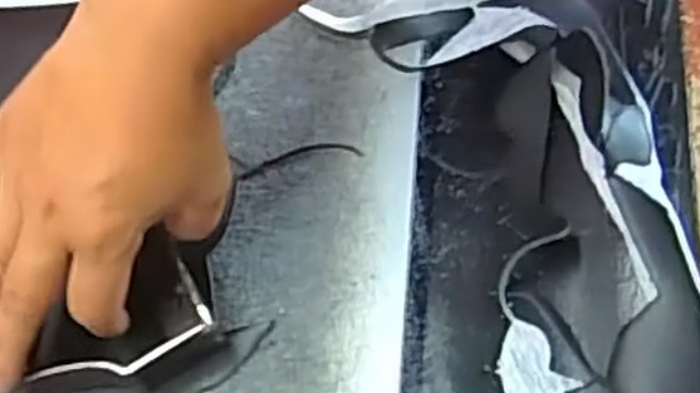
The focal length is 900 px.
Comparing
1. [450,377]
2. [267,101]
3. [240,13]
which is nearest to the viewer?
[240,13]

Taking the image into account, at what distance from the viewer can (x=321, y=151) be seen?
48.1 cm

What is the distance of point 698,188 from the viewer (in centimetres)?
47.4

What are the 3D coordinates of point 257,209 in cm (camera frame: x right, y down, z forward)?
(-4.8, 0.7, 47.0)

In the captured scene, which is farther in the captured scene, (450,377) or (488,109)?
(488,109)

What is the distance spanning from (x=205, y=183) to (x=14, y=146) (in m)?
0.08

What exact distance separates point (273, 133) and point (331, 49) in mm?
60

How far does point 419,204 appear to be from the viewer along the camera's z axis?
502 millimetres

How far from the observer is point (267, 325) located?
17.21 inches

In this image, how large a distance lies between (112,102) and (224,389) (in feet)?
0.49

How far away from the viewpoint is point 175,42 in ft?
1.18

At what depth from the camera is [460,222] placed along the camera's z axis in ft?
1.62

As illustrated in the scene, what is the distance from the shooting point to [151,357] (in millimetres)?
399

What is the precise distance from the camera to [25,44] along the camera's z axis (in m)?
0.53

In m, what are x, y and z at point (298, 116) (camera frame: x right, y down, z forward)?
(-0.028, -0.044, 0.494)

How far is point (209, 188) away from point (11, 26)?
228mm

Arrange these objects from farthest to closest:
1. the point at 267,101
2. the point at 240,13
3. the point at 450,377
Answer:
1. the point at 267,101
2. the point at 450,377
3. the point at 240,13

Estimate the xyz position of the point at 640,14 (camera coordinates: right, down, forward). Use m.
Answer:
(0.168, -0.106, 0.525)

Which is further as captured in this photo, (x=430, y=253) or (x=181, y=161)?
(x=430, y=253)

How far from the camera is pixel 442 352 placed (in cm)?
45.8

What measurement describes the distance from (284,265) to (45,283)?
0.12 m

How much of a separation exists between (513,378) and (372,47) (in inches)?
7.69

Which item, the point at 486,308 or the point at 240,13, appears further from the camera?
the point at 486,308
